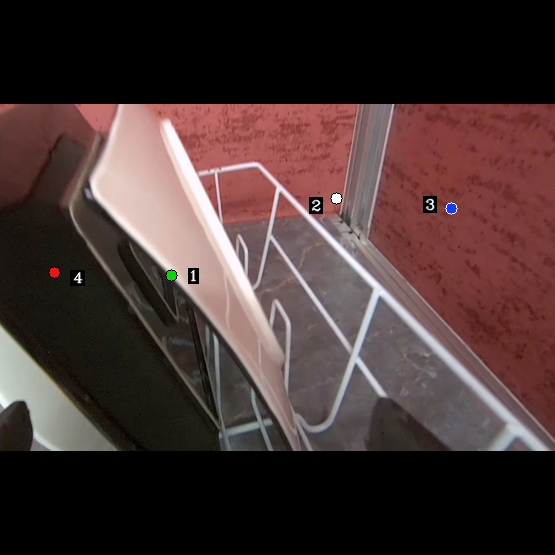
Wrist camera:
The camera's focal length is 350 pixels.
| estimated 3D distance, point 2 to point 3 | 18.1 centimetres |
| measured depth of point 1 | 9.5 centimetres |
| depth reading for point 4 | 9.7 centimetres |
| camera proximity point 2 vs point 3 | point 3 |
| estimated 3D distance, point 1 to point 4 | 3.9 centimetres |
